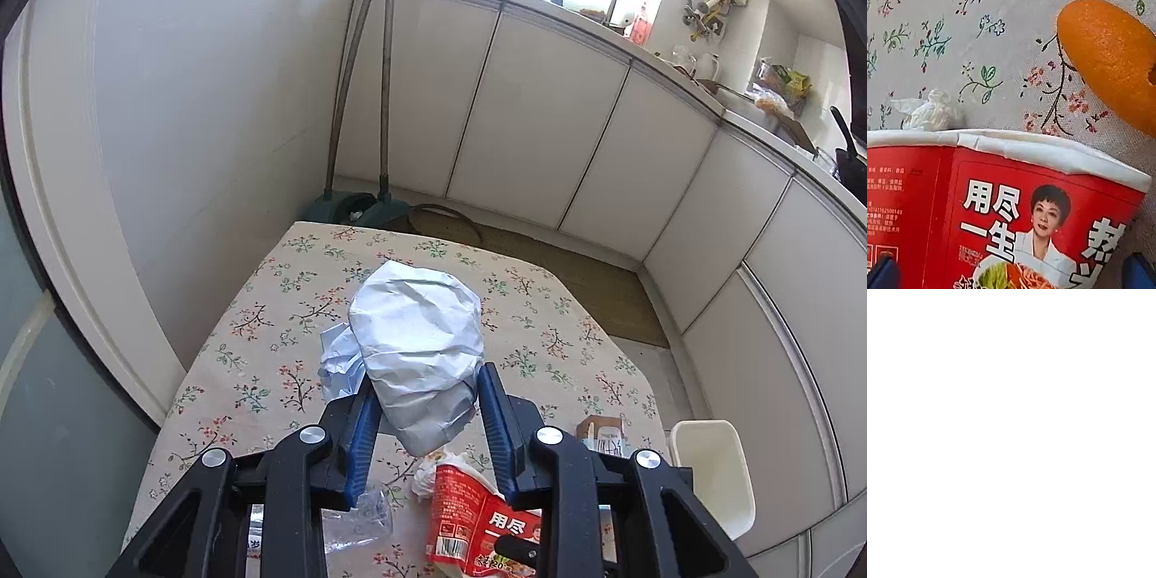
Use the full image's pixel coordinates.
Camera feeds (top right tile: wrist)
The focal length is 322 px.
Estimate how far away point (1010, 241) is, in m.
0.122
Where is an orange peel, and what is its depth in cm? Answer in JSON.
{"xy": [1127, 71], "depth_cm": 9.2}
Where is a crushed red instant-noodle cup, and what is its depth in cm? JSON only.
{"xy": [1013, 227], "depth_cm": 12.1}
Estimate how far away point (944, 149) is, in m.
0.145
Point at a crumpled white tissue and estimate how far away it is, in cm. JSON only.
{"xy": [935, 113], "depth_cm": 17.6}
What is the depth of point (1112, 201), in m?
0.098
